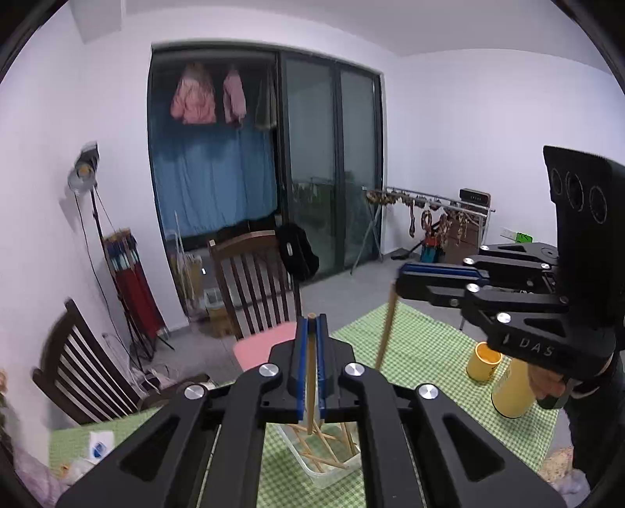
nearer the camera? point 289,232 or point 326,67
point 289,232
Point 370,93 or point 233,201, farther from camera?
point 233,201
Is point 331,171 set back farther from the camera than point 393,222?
no
